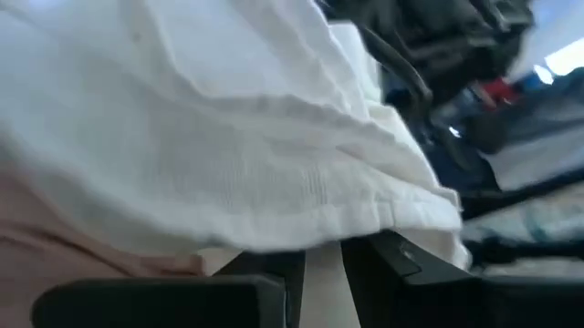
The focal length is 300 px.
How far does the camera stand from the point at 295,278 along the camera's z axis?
0.065 metres

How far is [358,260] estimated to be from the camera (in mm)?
81

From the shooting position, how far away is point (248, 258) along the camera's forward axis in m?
0.066

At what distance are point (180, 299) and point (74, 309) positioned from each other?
0.014 m

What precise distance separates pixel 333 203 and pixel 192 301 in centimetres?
4.9

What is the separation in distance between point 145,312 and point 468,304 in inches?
1.63

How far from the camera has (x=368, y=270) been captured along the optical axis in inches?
2.93

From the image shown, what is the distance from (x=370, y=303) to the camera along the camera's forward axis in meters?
0.074

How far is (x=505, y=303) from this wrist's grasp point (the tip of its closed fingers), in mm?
76

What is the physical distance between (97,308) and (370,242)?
58 mm

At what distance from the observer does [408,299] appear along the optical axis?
0.054 m

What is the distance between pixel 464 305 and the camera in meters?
0.039

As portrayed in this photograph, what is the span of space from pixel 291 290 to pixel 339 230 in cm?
2.1

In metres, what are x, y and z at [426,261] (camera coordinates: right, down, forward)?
(0.029, 0.020, 0.064)

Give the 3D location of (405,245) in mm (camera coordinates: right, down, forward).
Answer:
(27, 19, 72)

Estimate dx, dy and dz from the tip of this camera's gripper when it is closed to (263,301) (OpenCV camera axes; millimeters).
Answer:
(-14, -3, -73)

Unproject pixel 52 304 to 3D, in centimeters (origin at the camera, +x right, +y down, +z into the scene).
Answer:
(-3.0, 1.7, 3.6)

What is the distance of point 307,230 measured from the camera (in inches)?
2.99

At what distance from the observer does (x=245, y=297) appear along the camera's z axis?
0.035 meters

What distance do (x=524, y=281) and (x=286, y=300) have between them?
1.43 inches
